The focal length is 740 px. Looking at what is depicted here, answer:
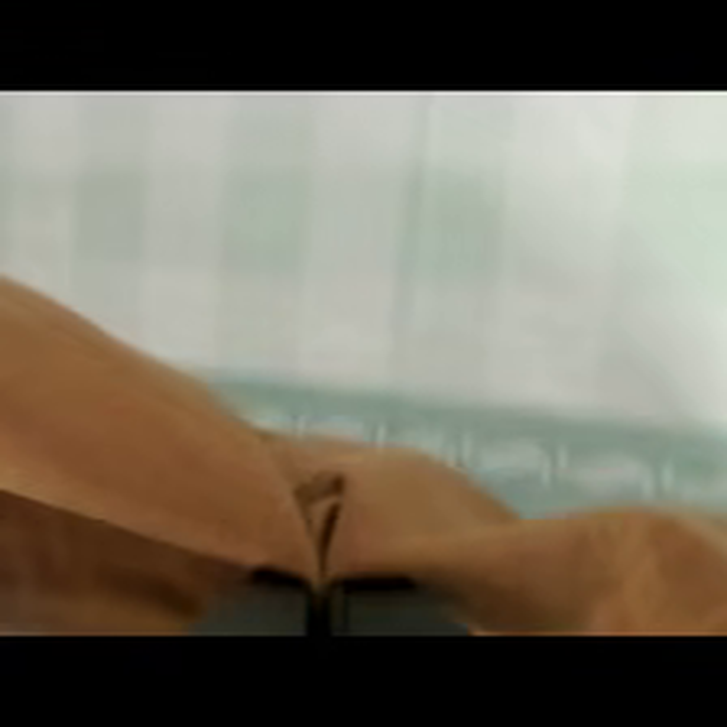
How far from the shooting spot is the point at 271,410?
33.4 centimetres

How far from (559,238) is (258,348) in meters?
0.135

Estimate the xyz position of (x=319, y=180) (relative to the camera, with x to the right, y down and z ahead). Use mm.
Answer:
(2, -95, 317)

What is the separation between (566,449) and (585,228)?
8.3 centimetres

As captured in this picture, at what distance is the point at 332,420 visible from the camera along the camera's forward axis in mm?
322

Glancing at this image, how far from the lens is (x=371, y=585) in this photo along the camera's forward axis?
0.501ft

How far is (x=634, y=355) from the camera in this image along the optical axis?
27.2 cm

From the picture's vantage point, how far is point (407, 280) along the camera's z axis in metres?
0.306

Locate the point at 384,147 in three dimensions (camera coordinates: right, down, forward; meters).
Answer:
(0.028, -0.105, 0.305)

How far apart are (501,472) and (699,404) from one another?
0.074 m

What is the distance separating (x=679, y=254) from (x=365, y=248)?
0.390 ft

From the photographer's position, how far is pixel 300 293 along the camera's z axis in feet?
1.064

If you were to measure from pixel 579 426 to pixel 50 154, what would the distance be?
28.3 centimetres

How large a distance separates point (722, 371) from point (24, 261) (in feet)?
1.051

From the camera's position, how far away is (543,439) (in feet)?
0.944

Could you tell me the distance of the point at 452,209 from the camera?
0.296 meters

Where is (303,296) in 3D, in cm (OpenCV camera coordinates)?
(-0.5, -4.7, 32.4)

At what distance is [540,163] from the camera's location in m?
0.282
